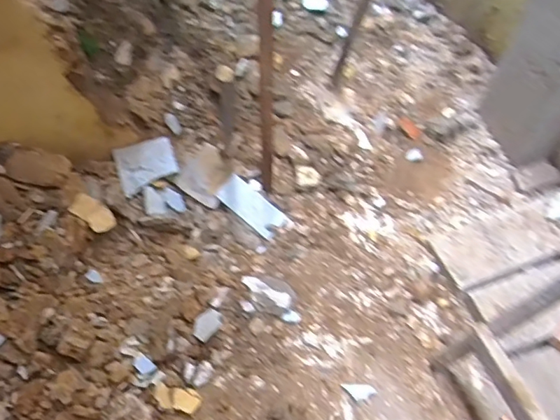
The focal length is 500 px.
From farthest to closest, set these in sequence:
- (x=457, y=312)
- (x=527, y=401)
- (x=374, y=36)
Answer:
(x=374, y=36) → (x=457, y=312) → (x=527, y=401)

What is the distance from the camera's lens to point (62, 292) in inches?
62.42

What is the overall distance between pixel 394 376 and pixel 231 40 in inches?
55.17

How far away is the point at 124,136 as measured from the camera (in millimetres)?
1807

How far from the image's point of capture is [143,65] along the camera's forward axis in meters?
1.907

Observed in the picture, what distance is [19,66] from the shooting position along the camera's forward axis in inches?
57.25

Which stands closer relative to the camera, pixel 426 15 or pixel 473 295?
pixel 473 295

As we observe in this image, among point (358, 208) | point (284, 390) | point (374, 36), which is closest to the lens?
point (284, 390)

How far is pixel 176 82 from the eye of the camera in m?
1.943

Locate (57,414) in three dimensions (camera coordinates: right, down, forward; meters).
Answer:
(-0.650, 0.595, 1.431)

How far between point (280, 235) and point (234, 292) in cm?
27.4

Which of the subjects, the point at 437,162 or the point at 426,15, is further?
the point at 426,15

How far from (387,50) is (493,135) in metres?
0.645

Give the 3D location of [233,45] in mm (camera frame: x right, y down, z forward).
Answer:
(-189, -665, 2022)

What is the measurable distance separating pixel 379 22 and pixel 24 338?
2.018 meters

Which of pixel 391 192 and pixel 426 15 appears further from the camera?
pixel 426 15

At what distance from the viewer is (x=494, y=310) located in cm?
164.6

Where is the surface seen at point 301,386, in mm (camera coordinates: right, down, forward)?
(65, 545, 1550)

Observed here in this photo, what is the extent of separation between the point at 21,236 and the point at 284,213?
891 millimetres

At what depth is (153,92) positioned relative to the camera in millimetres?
1910

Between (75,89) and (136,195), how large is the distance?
16.80 inches

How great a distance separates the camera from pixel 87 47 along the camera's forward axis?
1714mm

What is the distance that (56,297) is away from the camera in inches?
61.76
